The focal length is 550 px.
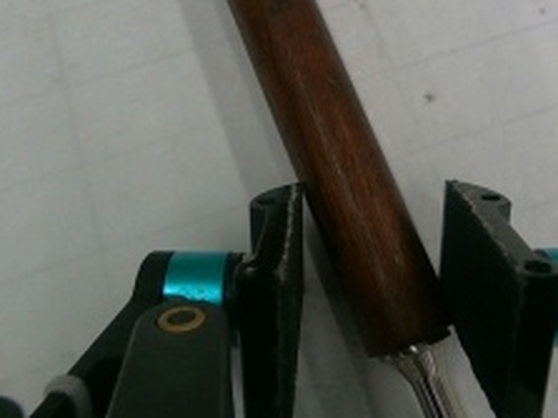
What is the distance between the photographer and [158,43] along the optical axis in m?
0.128

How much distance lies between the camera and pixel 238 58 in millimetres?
125

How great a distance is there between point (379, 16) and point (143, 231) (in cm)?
7.2

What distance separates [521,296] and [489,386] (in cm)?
1.7

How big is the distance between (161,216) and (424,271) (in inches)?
2.29

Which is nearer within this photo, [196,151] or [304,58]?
[304,58]

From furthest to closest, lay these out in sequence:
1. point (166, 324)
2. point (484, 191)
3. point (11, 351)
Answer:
point (11, 351) > point (484, 191) > point (166, 324)

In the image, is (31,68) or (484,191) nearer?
(484,191)

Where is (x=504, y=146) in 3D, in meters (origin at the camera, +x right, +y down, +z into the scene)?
(0.049, -0.014, 0.115)

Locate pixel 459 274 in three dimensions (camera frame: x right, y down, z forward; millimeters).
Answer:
(28, 10, 83)

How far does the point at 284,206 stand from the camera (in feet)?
0.278

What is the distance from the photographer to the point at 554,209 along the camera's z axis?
0.362 ft

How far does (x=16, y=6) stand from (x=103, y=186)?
52mm

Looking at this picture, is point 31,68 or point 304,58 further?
point 31,68

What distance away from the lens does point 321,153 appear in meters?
0.092

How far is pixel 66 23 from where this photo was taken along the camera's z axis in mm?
131

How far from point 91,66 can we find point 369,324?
8.7 cm

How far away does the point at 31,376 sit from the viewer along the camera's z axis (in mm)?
111

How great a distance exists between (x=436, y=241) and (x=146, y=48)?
0.258ft

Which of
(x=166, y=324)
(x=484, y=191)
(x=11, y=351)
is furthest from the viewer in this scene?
(x=11, y=351)

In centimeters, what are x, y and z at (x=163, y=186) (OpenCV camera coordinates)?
(-2.4, -0.5, 11.9)

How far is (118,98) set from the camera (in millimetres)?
125

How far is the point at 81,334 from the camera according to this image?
112 mm
